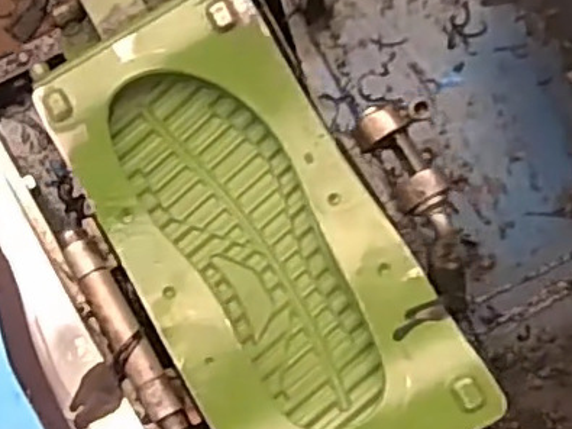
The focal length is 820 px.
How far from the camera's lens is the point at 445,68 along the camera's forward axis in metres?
0.80

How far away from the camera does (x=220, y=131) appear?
2.051 ft

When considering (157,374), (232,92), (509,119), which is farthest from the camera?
(509,119)

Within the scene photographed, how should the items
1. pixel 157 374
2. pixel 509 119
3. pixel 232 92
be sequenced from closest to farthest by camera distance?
pixel 157 374, pixel 232 92, pixel 509 119

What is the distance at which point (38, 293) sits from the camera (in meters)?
0.56

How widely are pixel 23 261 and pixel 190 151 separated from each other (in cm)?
15.1

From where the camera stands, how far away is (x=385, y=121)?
57.5 cm

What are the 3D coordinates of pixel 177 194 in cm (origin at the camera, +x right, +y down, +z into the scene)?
(-8.3, -1.5, 62.0)

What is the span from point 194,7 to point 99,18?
0.243 feet

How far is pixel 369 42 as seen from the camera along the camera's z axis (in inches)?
31.47

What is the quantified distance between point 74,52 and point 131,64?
0.07 m

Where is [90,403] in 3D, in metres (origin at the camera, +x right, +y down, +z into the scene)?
(-0.135, 0.132, 0.553)

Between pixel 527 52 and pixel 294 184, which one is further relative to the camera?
pixel 527 52

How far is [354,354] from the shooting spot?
0.60 m

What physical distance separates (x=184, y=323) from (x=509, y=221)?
33.2cm

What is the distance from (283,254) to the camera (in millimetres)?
614

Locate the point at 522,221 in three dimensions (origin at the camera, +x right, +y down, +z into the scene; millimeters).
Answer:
(197, 8, 767)

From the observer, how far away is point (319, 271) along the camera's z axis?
1.997 feet

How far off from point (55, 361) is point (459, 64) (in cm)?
46.2

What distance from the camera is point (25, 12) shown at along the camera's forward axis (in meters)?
0.82

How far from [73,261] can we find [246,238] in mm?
131

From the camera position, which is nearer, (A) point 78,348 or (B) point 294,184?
(A) point 78,348
